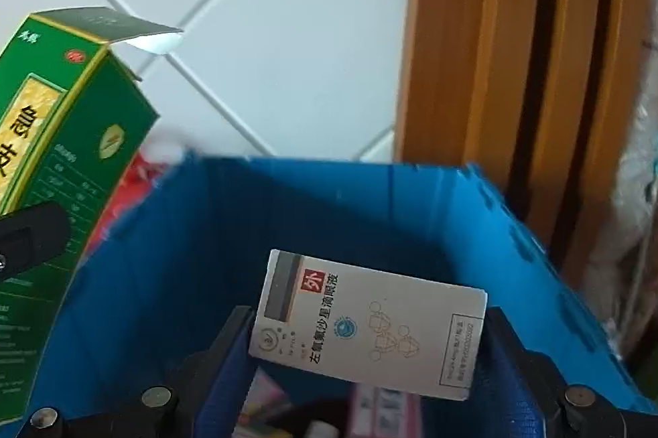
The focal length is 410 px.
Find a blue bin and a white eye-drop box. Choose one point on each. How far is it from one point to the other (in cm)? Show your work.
Blue bin: at (215, 230), depth: about 56.2 cm
White eye-drop box: at (369, 324), depth: about 10.4 cm
Gap across the image: about 22.3 cm
Depth gap = 56.2 - 10.4 = 45.8 cm
Total distance = sqrt(gap across the image^2 + depth gap^2) = sqrt(22.3^2 + 45.8^2) = 50.9 cm
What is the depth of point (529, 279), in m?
0.339
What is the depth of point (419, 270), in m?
0.606
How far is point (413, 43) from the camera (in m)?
0.619
